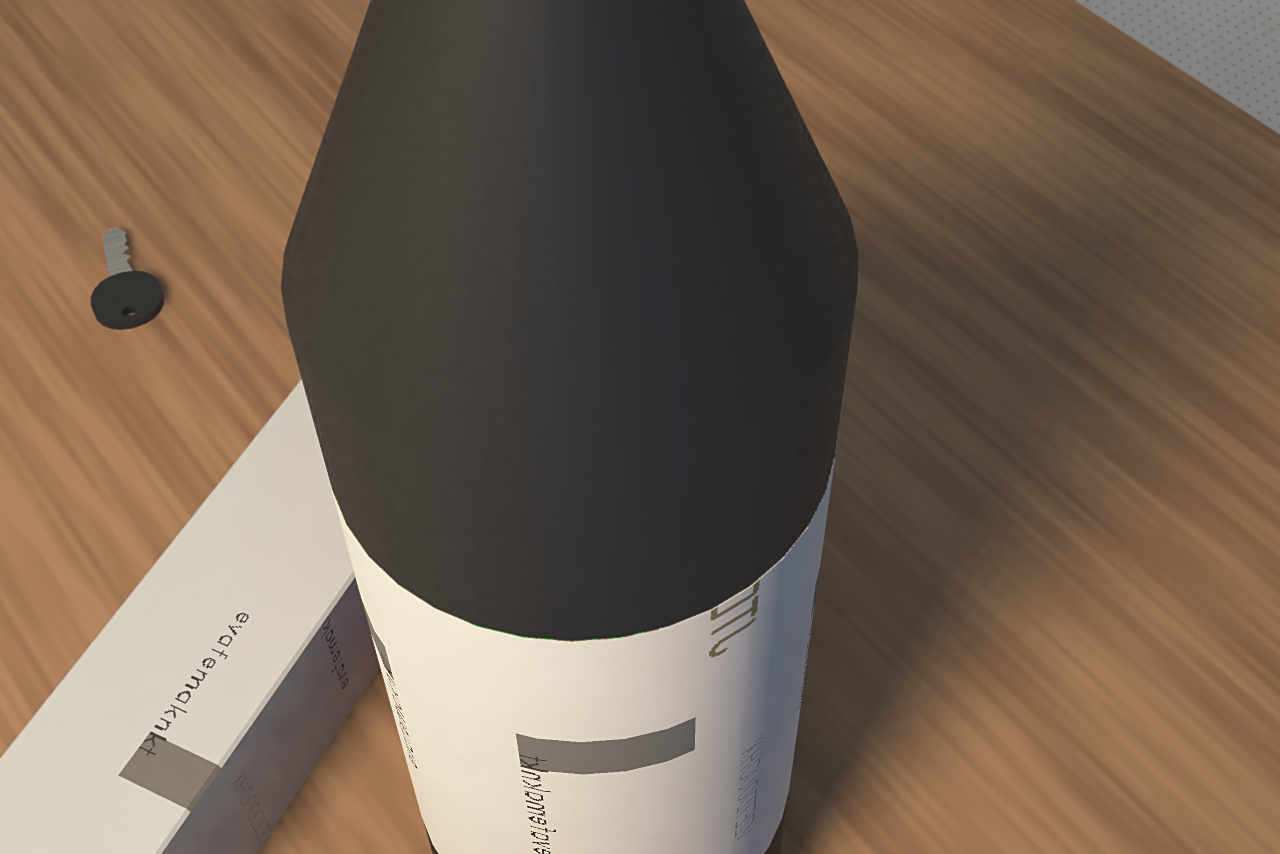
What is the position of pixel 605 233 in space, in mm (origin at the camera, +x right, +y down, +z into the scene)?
(-4, -21, 175)

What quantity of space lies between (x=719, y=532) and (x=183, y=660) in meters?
0.176

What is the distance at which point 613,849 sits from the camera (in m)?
0.271

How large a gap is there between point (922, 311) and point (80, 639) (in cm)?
24.1

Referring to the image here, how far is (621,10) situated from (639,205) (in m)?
0.021

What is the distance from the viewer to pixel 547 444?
0.186 meters

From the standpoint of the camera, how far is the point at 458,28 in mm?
166

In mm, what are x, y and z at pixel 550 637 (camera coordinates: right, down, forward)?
(-12, 28, 217)

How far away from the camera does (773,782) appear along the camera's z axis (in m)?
0.290

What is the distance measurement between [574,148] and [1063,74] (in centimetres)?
38.7

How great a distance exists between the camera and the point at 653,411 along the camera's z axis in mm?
186

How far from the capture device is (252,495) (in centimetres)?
36.7

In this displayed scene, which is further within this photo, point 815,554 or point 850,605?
point 850,605

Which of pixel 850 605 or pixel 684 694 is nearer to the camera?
pixel 684 694

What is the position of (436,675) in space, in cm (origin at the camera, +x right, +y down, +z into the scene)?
(-3.0, 3.7, 23.8)

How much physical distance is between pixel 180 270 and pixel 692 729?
0.920ft

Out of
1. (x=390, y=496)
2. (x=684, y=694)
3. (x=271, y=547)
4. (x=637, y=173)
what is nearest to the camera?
(x=637, y=173)

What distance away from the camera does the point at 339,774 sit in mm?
369

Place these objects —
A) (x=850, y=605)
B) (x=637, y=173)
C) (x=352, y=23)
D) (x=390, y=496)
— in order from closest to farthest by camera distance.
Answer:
(x=637, y=173) → (x=390, y=496) → (x=850, y=605) → (x=352, y=23)

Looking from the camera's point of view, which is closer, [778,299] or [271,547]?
[778,299]

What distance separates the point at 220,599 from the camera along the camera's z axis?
35.0 centimetres

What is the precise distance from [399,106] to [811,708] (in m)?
0.237

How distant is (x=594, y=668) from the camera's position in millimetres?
223
